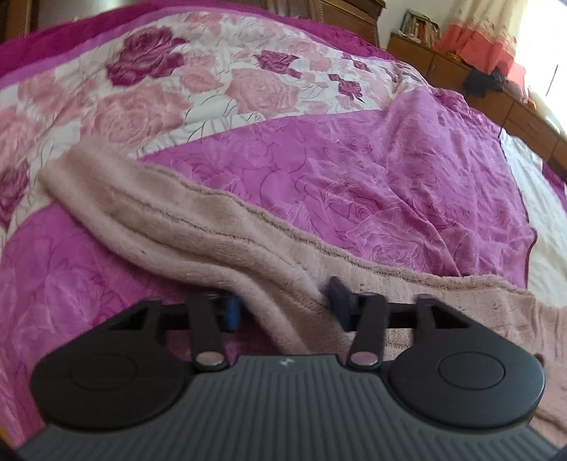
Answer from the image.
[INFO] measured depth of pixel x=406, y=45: 175.0 centimetres
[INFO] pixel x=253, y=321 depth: 13.5 centimetres
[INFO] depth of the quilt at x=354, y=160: 30.6 centimetres
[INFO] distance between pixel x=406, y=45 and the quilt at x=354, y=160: 223.9 centimetres
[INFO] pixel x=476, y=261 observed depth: 21.3 centimetres
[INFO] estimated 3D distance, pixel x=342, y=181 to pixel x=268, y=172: 7.9 centimetres
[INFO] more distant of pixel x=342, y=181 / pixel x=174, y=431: Pixel x=342, y=181
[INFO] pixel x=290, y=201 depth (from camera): 22.2 centimetres
